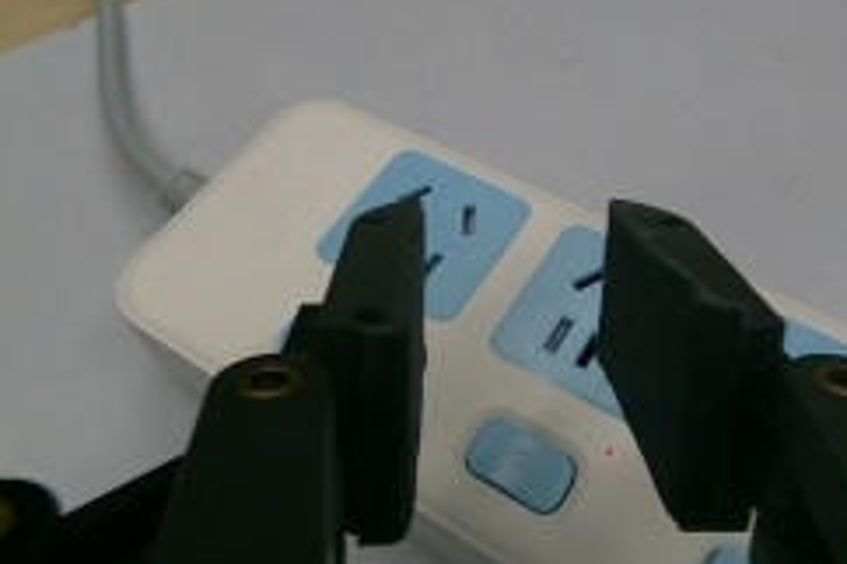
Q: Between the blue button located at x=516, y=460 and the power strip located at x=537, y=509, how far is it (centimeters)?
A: roughly 0.9 cm
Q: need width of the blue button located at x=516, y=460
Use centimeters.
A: roughly 1.1 cm
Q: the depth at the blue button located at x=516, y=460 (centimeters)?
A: roughly 12.9 cm
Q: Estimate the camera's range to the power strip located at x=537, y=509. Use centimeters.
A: roughly 12.4 cm
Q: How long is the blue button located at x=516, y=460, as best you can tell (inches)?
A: roughly 0.7 in
